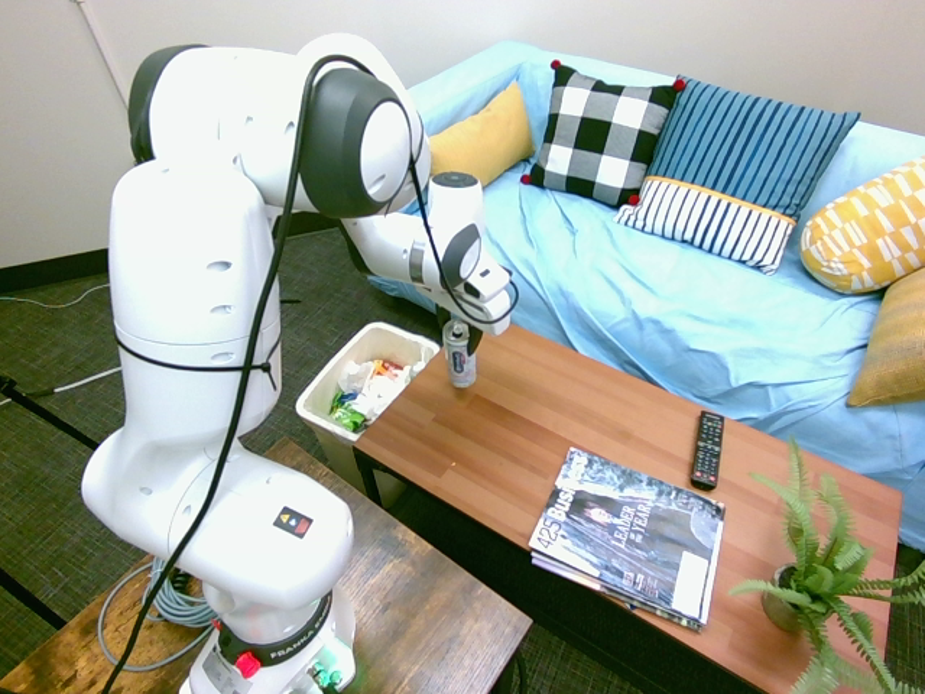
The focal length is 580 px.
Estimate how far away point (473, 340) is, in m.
1.014
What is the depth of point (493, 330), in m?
0.938
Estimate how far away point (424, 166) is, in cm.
58.3
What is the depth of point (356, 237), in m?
0.770
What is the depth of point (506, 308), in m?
0.929
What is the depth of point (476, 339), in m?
1.021
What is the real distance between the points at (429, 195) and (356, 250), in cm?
13.3
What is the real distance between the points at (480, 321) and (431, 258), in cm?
20.4
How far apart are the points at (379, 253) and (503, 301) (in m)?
0.223
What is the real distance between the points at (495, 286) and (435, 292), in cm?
14.4
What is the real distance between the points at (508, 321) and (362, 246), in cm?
27.9
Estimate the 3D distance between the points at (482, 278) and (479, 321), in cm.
8.8
